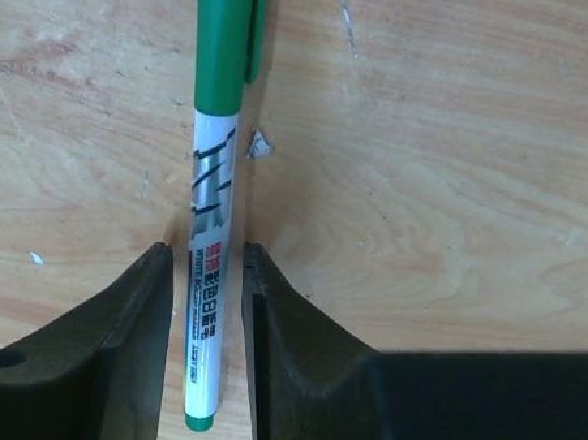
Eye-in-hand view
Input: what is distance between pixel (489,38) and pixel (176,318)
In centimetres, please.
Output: 10.8 cm.
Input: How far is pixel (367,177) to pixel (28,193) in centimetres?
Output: 8.8 cm.
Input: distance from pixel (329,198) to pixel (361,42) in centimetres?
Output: 3.9 cm.
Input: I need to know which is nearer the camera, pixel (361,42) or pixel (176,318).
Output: Pixel (361,42).
